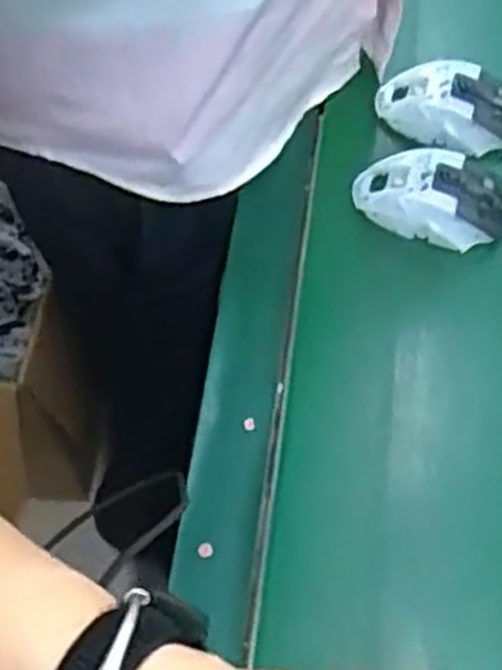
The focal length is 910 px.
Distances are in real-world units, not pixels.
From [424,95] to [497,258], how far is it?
0.144 metres

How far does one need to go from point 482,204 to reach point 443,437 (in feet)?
0.571

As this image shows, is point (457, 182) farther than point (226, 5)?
Yes

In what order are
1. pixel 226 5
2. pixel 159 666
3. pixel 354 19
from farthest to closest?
pixel 354 19, pixel 226 5, pixel 159 666

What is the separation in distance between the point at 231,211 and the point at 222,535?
0.248m

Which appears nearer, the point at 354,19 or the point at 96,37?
the point at 96,37

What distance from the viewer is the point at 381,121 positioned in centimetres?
72.2

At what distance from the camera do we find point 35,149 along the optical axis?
66.2 cm

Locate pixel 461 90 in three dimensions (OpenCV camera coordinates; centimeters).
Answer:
(16.4, -19.1, 69.6)

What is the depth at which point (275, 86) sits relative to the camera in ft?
2.147

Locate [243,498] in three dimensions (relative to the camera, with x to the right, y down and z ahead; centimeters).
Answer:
(-0.5, 10.4, 57.9)

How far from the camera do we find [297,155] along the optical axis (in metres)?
0.719

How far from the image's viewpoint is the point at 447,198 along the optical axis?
64.8 centimetres

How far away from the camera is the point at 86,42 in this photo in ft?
1.899

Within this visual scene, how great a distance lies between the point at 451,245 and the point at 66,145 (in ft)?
0.939

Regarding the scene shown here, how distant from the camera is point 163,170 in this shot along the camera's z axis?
634 mm

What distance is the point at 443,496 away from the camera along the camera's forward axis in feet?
1.982

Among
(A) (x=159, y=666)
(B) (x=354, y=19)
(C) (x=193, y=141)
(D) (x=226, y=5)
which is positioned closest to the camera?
(A) (x=159, y=666)

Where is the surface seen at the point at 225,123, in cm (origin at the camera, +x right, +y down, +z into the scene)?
(-1.7, -14.5, 62.1)

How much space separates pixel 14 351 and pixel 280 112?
0.627 meters

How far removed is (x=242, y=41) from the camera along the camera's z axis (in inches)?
22.76

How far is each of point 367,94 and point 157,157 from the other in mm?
207

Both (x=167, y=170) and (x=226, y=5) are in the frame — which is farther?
(x=167, y=170)
